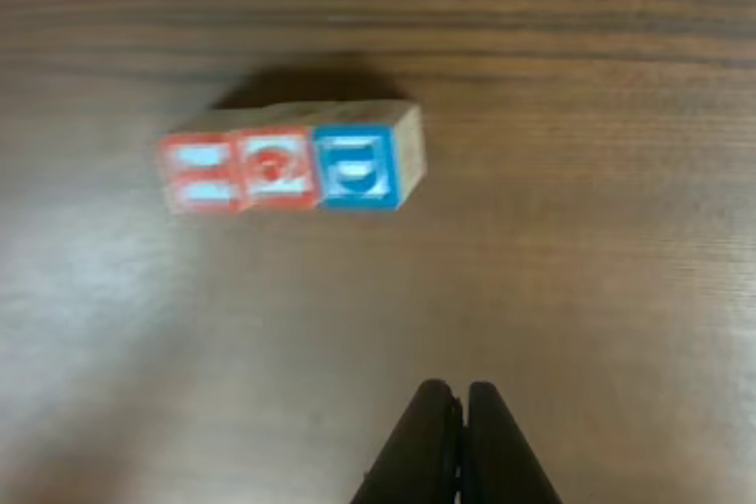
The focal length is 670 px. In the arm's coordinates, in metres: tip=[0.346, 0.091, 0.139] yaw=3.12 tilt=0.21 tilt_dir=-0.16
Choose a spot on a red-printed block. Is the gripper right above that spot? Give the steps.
Red-printed block: pixel (275, 151)
Where the gripper would land: (548, 104)
Gap right in the image ≈ -0.086 m
Gap up in the image ≈ -0.012 m
Image right, in the arm's axes = (cos(yaw), sin(yaw)) = (cos(3.12), sin(3.12)) = (-1.000, 0.022)
Image up, in the arm's axes = (-sin(yaw), cos(yaw)) = (-0.022, -1.000)
Move = gap right * image right + gap up * image up = -0.086 * (-1.000, 0.022) + (-0.012) * (-0.022, -1.000) = (0.086, 0.010) m
New position = tip + move = (0.346, 0.091) + (0.086, 0.010) = (0.432, 0.101) m
Length of the move = sqrt(0.086^2 + 0.010^2) = 0.087 m
Lined up (within 0.02 m)? 0.087 >= 0.02, so no
